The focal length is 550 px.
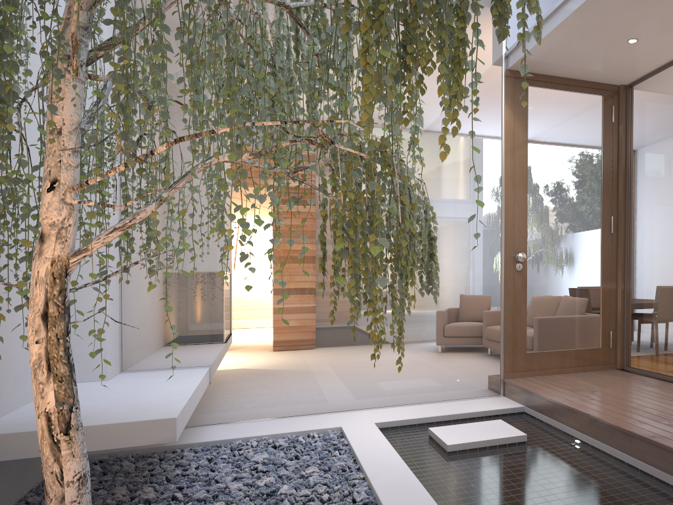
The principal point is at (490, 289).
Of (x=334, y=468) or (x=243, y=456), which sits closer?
(x=334, y=468)

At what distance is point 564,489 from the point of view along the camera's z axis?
2582 mm

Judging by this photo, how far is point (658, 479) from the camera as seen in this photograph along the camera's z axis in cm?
269

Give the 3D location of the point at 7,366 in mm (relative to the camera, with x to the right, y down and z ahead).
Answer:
(-2070, 328, 2368)

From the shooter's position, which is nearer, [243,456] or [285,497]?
[285,497]

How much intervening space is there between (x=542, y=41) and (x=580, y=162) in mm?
1114

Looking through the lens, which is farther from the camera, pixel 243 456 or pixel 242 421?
pixel 242 421

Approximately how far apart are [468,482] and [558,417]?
3.50 feet

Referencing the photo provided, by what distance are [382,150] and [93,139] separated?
27.9 inches

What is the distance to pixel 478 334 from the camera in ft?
14.2

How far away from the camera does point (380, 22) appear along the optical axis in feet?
4.09

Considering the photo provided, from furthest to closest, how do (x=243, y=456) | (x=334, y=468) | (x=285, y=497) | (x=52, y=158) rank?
(x=243, y=456), (x=334, y=468), (x=285, y=497), (x=52, y=158)

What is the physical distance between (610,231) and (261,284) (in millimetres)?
2819

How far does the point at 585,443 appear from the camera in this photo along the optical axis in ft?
10.8

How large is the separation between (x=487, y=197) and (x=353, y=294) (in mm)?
2921

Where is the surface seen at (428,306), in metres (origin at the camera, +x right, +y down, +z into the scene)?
(-0.48, 0.13, 4.18)

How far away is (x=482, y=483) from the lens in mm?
2671

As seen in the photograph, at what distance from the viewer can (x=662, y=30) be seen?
373 centimetres

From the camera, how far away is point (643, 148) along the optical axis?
180 inches

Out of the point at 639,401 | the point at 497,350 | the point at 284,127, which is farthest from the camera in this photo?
the point at 497,350

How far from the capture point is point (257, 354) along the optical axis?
12.2 ft

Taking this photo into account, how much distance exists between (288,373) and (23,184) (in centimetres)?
213

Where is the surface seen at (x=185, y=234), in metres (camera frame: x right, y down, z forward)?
(-1.05, -0.19, 1.88)
